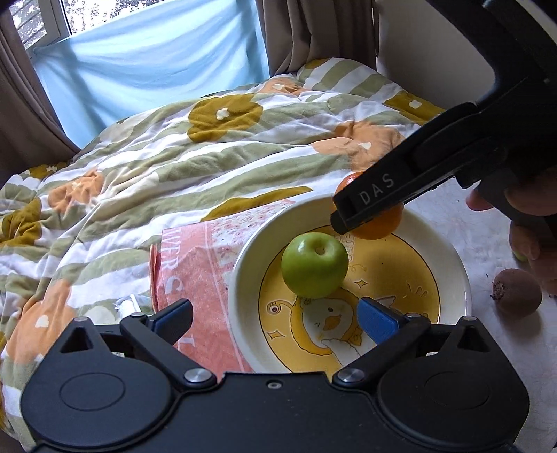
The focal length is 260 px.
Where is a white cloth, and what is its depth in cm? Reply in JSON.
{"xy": [478, 236], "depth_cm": 23.3}
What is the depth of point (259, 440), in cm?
4.1
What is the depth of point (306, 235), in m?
0.20
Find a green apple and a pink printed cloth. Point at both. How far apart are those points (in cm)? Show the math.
Green apple: at (314, 265), depth ≈ 18.6 cm
Pink printed cloth: at (194, 263), depth ≈ 26.1 cm
Gap in the image plane ≈ 11.2 cm
Depth gap = 26.1 − 18.6 = 7.5 cm
Straight-line distance = √(gap in the image plane² + depth gap²) = √(11.2² + 7.5²) = 13.5 cm
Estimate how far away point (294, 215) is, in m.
0.24
